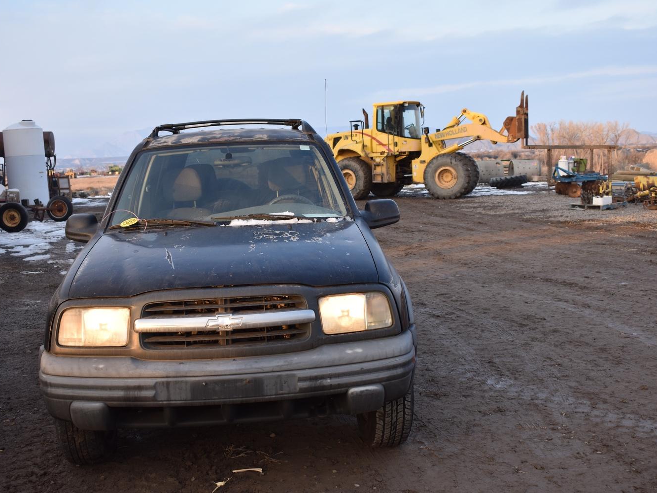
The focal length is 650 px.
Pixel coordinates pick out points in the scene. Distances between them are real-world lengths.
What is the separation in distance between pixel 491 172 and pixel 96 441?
27913 mm

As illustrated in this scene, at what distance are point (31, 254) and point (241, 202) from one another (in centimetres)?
869

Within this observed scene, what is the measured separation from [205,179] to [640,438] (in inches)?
119

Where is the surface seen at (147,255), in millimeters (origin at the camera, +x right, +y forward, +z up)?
(-919, 3291, -46)

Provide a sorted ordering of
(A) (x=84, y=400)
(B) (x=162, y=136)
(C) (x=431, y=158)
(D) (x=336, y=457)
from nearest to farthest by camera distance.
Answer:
1. (A) (x=84, y=400)
2. (D) (x=336, y=457)
3. (B) (x=162, y=136)
4. (C) (x=431, y=158)

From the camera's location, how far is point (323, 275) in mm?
3043

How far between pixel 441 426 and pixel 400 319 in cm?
98

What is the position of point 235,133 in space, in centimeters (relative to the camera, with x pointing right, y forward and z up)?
(-70, 485, 84)

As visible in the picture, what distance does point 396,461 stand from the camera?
10.9 feet

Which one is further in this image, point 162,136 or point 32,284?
point 32,284

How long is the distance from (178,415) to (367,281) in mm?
1061

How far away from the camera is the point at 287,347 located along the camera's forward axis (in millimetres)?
2915

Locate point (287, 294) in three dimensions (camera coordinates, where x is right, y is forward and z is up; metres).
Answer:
(-0.18, 2.92, -0.21)

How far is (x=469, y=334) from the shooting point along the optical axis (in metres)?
5.67

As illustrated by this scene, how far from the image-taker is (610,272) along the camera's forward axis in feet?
27.0

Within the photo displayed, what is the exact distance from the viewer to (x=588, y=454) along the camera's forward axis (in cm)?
335

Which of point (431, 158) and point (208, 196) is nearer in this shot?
point (208, 196)

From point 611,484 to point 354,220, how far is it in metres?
1.97

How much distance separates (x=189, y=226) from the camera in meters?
3.86

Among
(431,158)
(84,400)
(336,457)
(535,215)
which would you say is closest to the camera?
(84,400)

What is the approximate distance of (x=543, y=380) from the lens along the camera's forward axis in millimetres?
4488

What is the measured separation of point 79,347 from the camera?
296 centimetres

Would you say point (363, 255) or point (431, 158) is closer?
point (363, 255)
